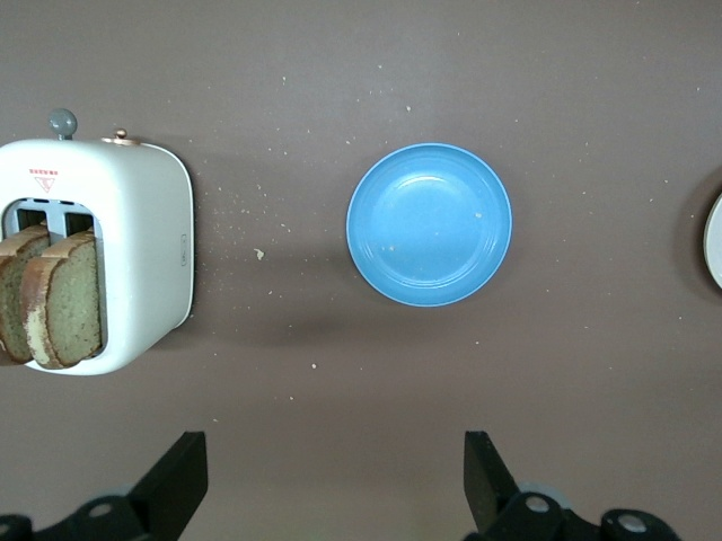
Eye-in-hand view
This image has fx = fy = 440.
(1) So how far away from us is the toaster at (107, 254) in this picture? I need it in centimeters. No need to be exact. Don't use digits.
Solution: Thirty-nine centimetres
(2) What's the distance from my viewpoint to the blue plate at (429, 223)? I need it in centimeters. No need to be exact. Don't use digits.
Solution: Fifty-four centimetres
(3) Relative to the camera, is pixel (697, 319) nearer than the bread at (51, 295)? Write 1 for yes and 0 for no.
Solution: 0
